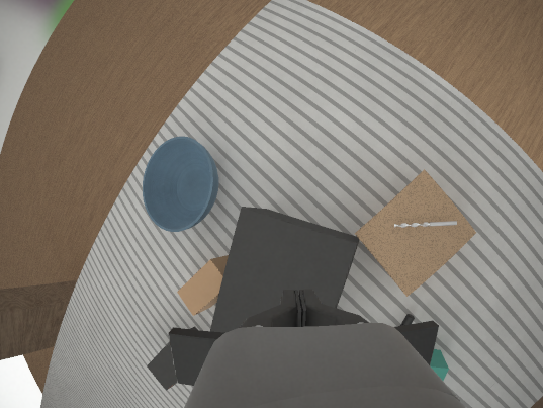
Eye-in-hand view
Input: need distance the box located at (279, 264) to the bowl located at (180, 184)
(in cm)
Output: 19.1
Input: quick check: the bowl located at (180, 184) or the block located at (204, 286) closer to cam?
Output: block
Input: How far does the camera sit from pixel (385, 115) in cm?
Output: 26.1
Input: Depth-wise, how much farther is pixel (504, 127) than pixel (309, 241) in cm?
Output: 49.0
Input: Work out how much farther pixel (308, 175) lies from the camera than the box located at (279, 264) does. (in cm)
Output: 6.0
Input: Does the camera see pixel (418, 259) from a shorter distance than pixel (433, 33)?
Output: yes
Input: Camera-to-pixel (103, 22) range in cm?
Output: 171.7
